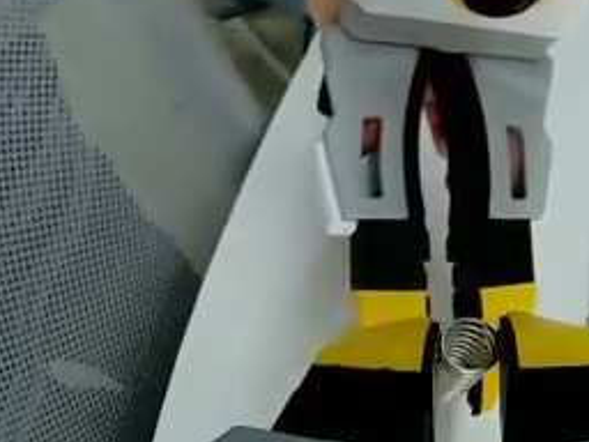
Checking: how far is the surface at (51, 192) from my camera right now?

About 216 millimeters

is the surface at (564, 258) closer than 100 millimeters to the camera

No

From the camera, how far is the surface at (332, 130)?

About 151 millimeters

